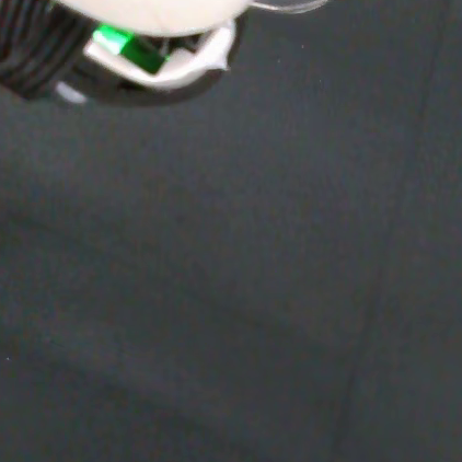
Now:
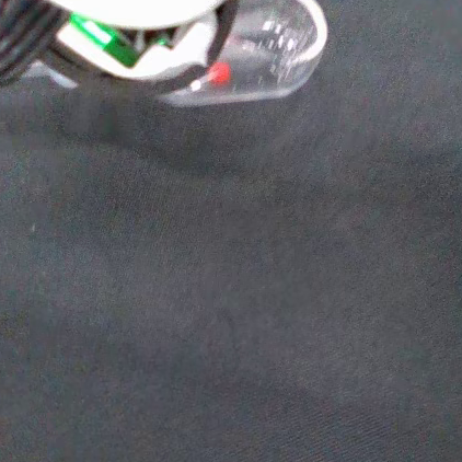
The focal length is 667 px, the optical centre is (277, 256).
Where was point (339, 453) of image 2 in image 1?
[221, 460]
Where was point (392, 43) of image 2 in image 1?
[291, 230]
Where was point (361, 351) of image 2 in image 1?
[242, 408]
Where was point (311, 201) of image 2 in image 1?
[231, 317]
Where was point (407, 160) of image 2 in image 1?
[286, 303]
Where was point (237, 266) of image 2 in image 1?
[185, 348]
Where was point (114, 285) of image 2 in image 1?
[117, 347]
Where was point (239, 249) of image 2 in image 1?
[188, 338]
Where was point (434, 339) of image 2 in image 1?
[279, 407]
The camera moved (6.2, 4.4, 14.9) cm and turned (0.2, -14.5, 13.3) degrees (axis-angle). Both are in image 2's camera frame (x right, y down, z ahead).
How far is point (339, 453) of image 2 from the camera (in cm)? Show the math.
In image 1: (221, 460)
Lens distortion: small
With the camera's turn undone = (221, 460) rotated by (-0.2, 14.5, -13.3) degrees = (440, 454)
Shift in x = 440 − 339 = 101 px
Pixels from centre = 440 − 277 = 163 px
Depth = (focal length × move right − pixels from centre × move ahead) ÷ shift = (667 × 6.2 − 163 × 14.9) ÷ 101 = (4135.4 − 2428.7) ÷ 101 = 1706.7 ÷ 101 = 16.9 cm
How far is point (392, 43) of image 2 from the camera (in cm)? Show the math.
In image 1: (291, 230)
Lens distortion: small
With the camera's turn undone = (291, 230) rotated by (-0.2, 14.5, -13.3) degrees = (456, 209)
Shift in y = 209 − 43 = 166 px
Pixels from centre = 209 − 256 = -47 px
Depth = (focal length × move down − pixels from centre × move ahead) ÷ shift = (667 × 4.4 − (-47) × 14.9) ÷ 166 = (2934.8 − (-700.3)) ÷ 166 = 3635.1 ÷ 166 = 21.9 cm
